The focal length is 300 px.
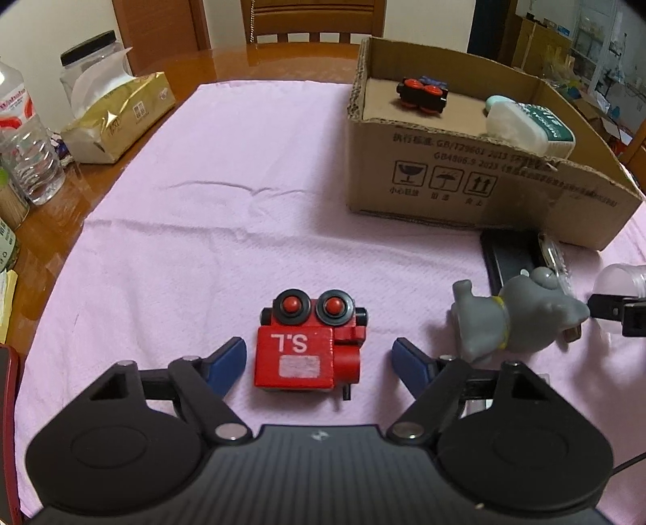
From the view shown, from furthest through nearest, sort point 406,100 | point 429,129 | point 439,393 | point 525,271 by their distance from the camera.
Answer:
point 406,100, point 525,271, point 429,129, point 439,393

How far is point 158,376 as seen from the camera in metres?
0.087

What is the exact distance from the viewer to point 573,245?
0.195 m

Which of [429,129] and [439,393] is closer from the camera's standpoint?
[439,393]

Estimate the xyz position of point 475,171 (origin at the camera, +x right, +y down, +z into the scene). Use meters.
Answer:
(0.096, -0.062, 0.160)

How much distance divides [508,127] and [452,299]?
0.178 metres

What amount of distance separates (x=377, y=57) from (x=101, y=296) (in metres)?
0.387

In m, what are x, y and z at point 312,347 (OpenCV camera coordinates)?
(-0.003, 0.034, 0.132)

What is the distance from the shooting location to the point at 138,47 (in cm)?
101.4

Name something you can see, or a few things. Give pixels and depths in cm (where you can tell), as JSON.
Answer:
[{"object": "red block toy", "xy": [307, 351], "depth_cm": 13.1}, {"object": "grey elephant toy", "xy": [521, 319], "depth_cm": 12.4}, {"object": "black-and-red toy car", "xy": [424, 93], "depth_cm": 25.3}, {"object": "gold tissue pack", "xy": [121, 117], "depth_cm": 25.1}, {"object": "cardboard box", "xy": [464, 178], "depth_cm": 16.7}, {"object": "water bottle", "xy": [24, 141]}]

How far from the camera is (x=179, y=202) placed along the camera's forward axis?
224 millimetres

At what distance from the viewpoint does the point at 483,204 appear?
0.595ft

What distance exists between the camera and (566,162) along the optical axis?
0.440ft

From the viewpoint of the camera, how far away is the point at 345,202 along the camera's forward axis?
0.218 metres

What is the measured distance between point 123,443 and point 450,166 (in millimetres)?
195

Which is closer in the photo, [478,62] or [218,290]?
[218,290]

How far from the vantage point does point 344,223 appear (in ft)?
0.681

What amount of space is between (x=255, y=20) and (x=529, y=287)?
2.822ft
